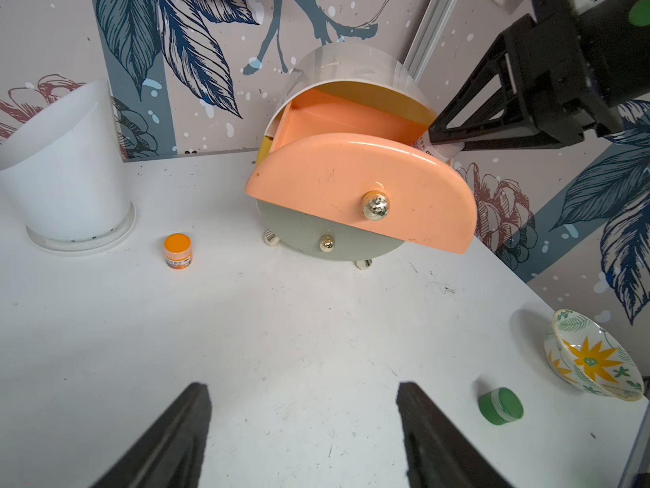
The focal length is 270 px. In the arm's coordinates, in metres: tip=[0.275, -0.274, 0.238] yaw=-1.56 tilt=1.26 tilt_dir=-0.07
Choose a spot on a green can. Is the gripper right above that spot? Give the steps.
Green can: at (500, 406)
Spot straight below the gripper: (243, 478)
Gap right in the image ~ 0.293 m
Gap up in the image ~ 0.065 m
Image right, in the arm's axes = (cos(yaw), sin(yaw)) = (cos(-1.56), sin(-1.56)) = (0.011, -1.000)
Image up, in the arm's axes = (-sin(yaw), cos(yaw)) = (1.000, 0.011)
Move = gap right * image right + gap up * image up = 0.293 * (0.011, -1.000) + 0.065 * (1.000, 0.011) = (0.068, -0.292) m
Goal = tip + move = (0.275, -0.274) + (0.068, -0.292) = (0.343, -0.566) m
Distance to move = sqrt(0.068**2 + (-0.292)**2) = 0.300 m
Lined up (within 0.02 m)? 0.300 >= 0.02, so no
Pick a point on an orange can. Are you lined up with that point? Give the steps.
Orange can: at (177, 249)
Spot straight below the gripper: (243, 478)
Gap right in the image ~ -0.119 m
Gap up in the image ~ 0.207 m
Image right, in the arm's axes = (cos(yaw), sin(yaw)) = (cos(-1.56), sin(-1.56)) = (0.011, -1.000)
Image up, in the arm's axes = (-sin(yaw), cos(yaw)) = (1.000, 0.011)
Move = gap right * image right + gap up * image up = -0.119 * (0.011, -1.000) + 0.207 * (1.000, 0.011) = (0.206, 0.121) m
Goal = tip + move = (0.275, -0.274) + (0.206, 0.121) = (0.481, -0.153) m
Distance to move = sqrt(0.206**2 + 0.121**2) = 0.239 m
Lined up (within 0.02 m)? 0.239 >= 0.02, so no
